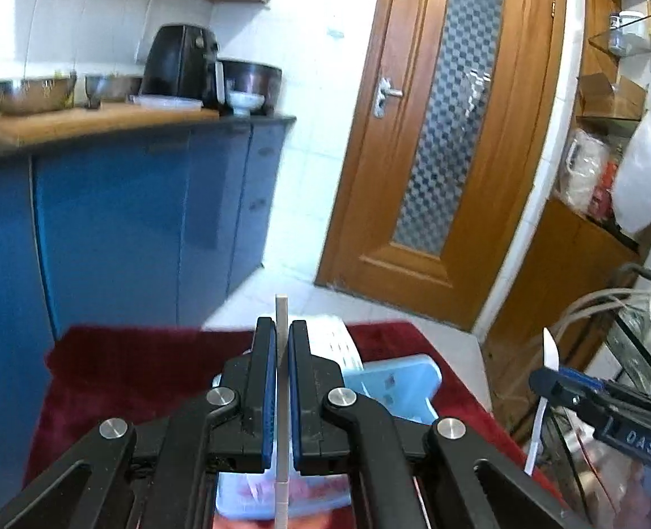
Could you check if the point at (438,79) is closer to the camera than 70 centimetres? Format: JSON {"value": false}
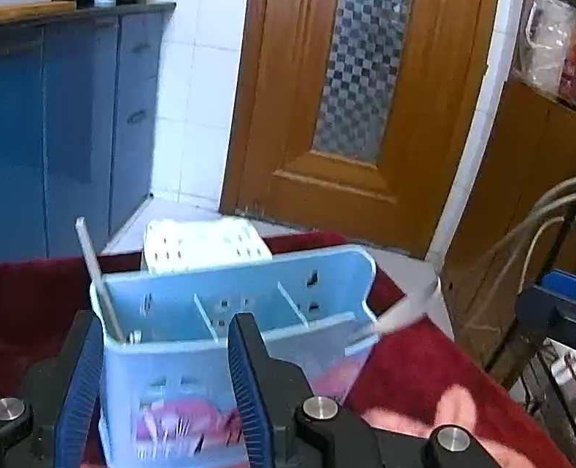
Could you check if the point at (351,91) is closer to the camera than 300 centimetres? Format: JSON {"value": true}
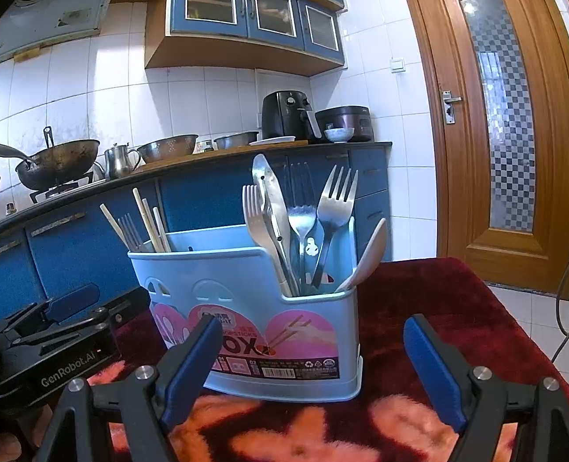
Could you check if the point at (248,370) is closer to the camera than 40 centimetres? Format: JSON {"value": true}
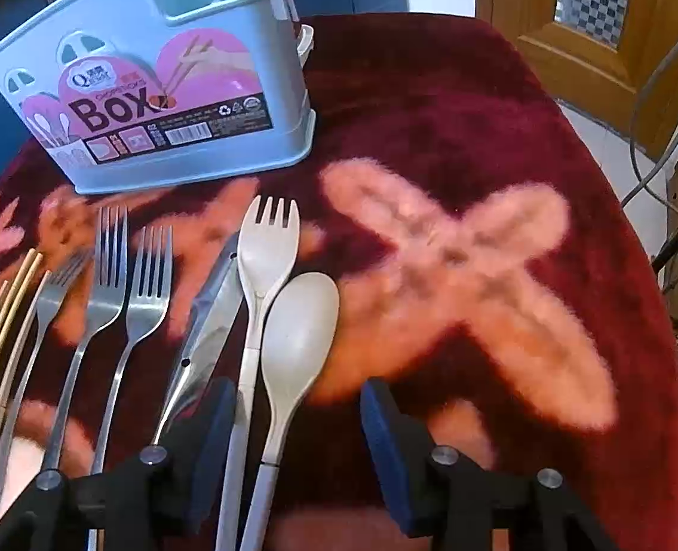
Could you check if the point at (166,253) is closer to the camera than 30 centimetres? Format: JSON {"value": true}
